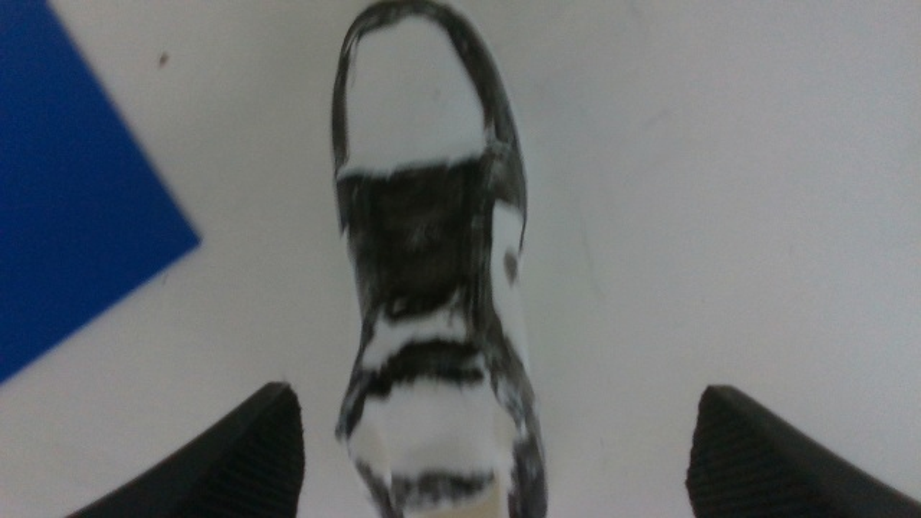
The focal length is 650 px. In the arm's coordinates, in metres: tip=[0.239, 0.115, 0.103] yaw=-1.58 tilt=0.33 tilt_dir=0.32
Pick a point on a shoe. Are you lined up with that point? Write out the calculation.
Shoe: at (432, 274)
Where the gripper would land: (497, 406)
Gap right in the image ≈ -0.016 m
Gap up in the image ≈ 0.028 m
Image right, in the arm's axes = (cos(yaw), sin(yaw)) = (cos(-1.58), sin(-1.58)) = (-0.009, -1.000)
Image up, in the arm's axes = (-sin(yaw), cos(yaw)) = (1.000, -0.009)
Move = gap right × image right + gap up × image up = -0.016 × (-0.009, -1.000) + 0.028 × (1.000, -0.009) = (0.028, 0.016) m
Goal = tip + move = (0.239, 0.115) + (0.028, 0.016) = (0.267, 0.131) m
Length of the move = √(0.028² + 0.016²) = 0.032 m
Lined up (within 0.02 m)? 0.032 ≥ 0.02, so no
